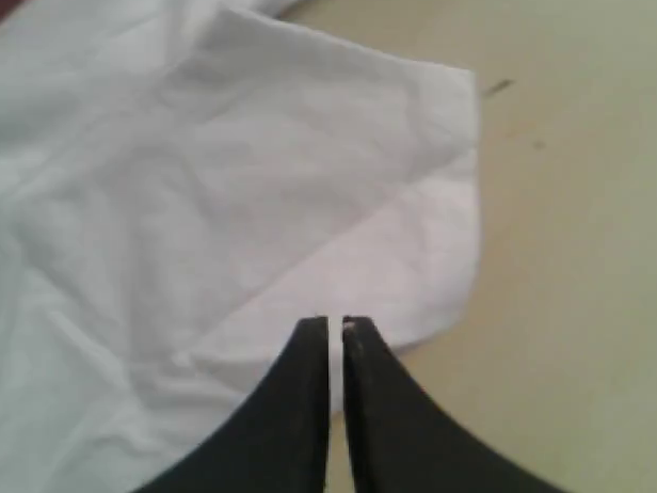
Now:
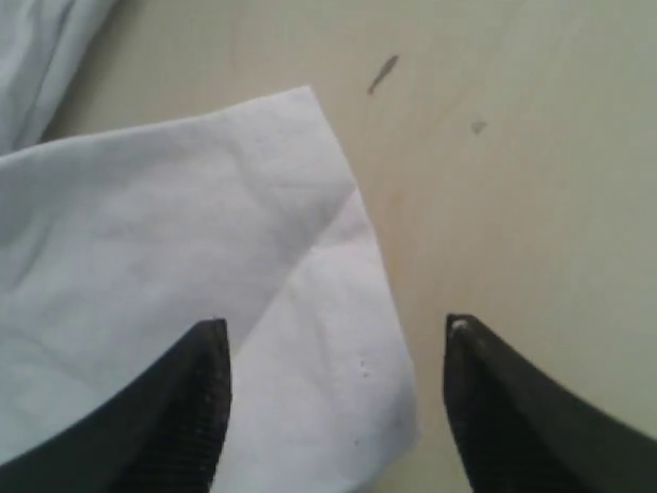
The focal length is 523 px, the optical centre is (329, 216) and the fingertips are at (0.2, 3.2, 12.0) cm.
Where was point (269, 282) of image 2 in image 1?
[391, 189]
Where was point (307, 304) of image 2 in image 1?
[415, 211]
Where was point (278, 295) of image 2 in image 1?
[391, 202]
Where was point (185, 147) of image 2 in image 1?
[379, 74]
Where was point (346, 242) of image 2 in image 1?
[454, 180]
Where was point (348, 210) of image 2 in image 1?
[463, 160]
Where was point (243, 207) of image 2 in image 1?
[400, 129]
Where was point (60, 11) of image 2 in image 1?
out of view
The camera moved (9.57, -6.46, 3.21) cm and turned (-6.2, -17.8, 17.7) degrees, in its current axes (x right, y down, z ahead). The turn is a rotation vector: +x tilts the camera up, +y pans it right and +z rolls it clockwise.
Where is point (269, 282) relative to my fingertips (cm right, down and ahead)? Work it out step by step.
In image 1: (391, 189)
Lens distortion: small
Corrected for the turn = (391, 189) rotated by (6.2, 17.8, -17.7) degrees = (545, 81)
Shift in x = 545 − 269 = 276 px
Pixels from centre = 545 − 329 = 216 px
Depth = (focal length × move right − pixels from centre × move ahead) ÷ shift = (523 × 9.57 − 216 × 3.21) ÷ 276 = (5005.11 − 693.36) ÷ 276 = 4311.75 ÷ 276 = 15.6 cm
Right of the camera = (x − centre x) × depth ÷ focal length = (269 − 329) × 15.6 ÷ 523 = -1.8 cm
Down from the camera = (y − centre y) × depth ÷ focal length = (282 − 216) × 15.6 ÷ 523 = 2.0 cm
Offset = (right, down, depth) − fingertips = (-1.8, 2.0, 15.6) − (0.2, 3.2, 12.0) = (-2.0, -1.2, 3.6) cm
Would closing now pinch that exact spot? no
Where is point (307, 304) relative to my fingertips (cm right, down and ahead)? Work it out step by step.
In image 1: (415, 211)
Lens distortion: small
Corrected for the turn = (415, 211) rotated by (6.2, 17.8, -17.7) degrees = (580, 95)
Shift in x = 580 − 307 = 273 px
Pixels from centre = 580 − 329 = 251 px
Depth = (focal length × move right − pixels from centre × move ahead) ÷ shift = (523 × 9.57 − 251 × 3.21) ÷ 273 = (5005.11 − 805.71) ÷ 273 = 4199.4 ÷ 273 = 15.4 cm
Right of the camera = (x − centre x) × depth ÷ focal length = (307 − 329) × 15.4 ÷ 523 = -0.6 cm
Down from the camera = (y − centre y) × depth ÷ focal length = (304 − 216) × 15.4 ÷ 523 = 2.6 cm
Offset = (right, down, depth) − fingertips = (-0.6, 2.6, 15.4) − (0.2, 3.2, 12.0) = (-0.8, -0.6, 3.4) cm
Would closing now pinch that exact spot? no
